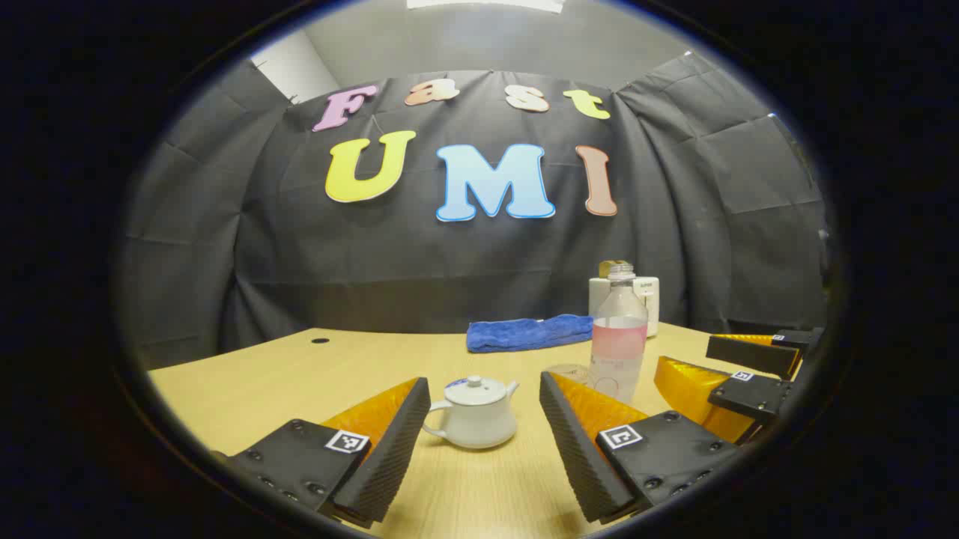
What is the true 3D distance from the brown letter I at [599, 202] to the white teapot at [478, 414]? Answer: approx. 88 cm
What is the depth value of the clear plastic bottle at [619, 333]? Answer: approx. 21 cm
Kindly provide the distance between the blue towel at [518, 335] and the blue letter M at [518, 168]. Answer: approx. 64 cm
